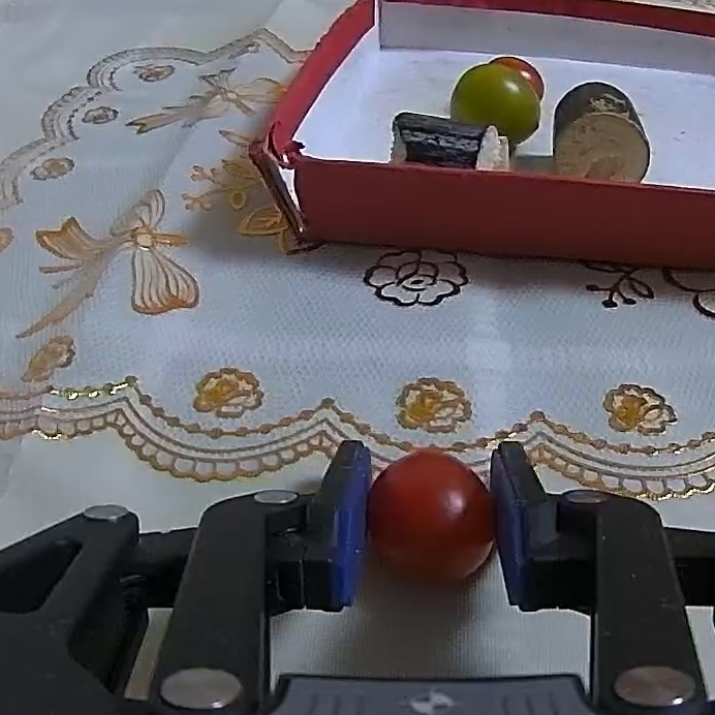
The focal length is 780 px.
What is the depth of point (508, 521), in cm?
11.9
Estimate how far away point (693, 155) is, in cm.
31.6
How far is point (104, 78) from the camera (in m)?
0.373
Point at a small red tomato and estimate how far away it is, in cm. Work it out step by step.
Pixel: (433, 516)
Edges: (431, 449), (431, 583)
Size in the image = 583 − 449 = 134 px
True size ≈ 2.5 cm
Depth = focal length × true size ÷ size in the image = 780 × 2.5 ÷ 134 = 14.6 cm
